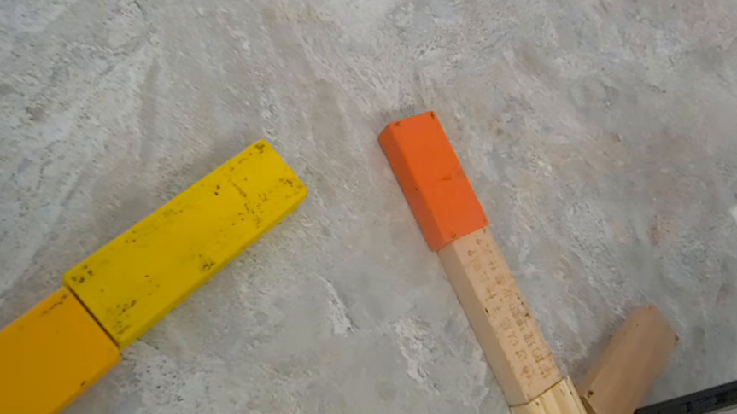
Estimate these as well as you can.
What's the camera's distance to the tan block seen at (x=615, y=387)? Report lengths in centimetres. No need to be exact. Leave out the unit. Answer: 28
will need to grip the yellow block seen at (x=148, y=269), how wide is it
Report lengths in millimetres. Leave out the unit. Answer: 30
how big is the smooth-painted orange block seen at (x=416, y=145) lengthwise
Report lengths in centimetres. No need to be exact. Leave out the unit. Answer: 6
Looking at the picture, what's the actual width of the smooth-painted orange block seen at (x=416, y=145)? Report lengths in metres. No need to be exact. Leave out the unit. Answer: 0.03
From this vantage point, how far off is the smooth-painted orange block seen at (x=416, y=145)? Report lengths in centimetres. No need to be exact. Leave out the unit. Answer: 27
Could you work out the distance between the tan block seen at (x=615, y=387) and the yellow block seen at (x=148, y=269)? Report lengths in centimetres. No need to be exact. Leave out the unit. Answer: 22
